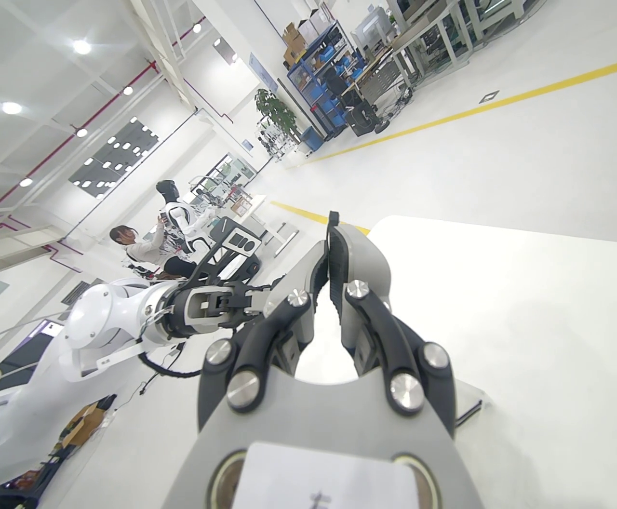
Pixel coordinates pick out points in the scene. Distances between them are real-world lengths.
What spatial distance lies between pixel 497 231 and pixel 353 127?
13.498 feet

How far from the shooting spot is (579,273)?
0.905 ft

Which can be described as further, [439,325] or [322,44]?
[322,44]

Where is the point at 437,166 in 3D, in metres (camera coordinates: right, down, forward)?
(0.933, -0.607, 1.808)

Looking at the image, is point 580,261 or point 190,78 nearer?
point 580,261

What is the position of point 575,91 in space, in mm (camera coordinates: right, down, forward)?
(1583, -936, 1356)

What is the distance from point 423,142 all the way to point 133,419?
4.613 metres

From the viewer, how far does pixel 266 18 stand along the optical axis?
15.045 feet

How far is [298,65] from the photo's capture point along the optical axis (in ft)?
15.113

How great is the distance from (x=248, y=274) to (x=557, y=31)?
13.140 feet

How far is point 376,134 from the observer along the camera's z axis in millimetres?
3445

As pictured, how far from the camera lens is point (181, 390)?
2294 millimetres

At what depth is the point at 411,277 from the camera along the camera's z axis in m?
0.440

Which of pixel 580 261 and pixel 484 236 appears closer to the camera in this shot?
pixel 580 261

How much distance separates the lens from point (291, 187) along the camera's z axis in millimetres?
4858

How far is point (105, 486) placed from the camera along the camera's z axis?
2051mm

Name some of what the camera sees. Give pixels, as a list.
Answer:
- tie (332,217)

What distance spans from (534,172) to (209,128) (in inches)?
301.52
